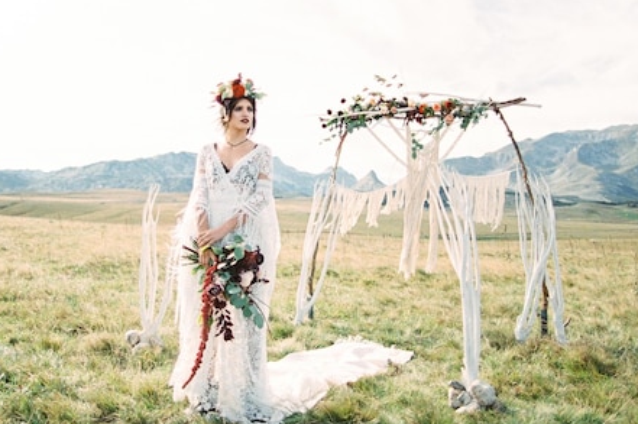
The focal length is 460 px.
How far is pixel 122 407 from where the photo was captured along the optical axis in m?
4.40

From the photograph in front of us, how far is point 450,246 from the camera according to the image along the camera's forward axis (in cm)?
591

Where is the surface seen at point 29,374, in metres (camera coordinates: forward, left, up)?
(5.07, 3.23, -1.80)

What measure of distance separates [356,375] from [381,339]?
1.75 m

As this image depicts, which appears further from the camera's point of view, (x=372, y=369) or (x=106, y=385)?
(x=372, y=369)

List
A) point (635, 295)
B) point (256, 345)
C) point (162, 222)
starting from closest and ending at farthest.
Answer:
1. point (256, 345)
2. point (635, 295)
3. point (162, 222)

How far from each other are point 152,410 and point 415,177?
554 cm

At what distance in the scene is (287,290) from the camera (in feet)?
33.9

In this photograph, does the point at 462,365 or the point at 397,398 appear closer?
the point at 397,398

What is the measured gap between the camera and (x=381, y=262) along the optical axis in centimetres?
1513

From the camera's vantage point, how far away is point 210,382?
15.0 feet

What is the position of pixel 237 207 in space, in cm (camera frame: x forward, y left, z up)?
(448, 80, 5)

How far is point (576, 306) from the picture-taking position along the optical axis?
31.7 ft

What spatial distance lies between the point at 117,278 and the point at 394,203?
6.80m

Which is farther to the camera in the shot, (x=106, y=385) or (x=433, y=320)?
(x=433, y=320)

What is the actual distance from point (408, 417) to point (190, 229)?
2800mm

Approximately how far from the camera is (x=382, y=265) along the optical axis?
1431cm

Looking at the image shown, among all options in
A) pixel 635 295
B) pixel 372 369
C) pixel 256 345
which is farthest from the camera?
pixel 635 295

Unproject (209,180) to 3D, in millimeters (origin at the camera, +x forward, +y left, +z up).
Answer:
(4566, 1119, 324)

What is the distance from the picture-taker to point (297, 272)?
499 inches

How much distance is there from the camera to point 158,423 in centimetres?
423

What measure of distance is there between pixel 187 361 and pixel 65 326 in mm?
3295

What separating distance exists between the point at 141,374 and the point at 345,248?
15.3m
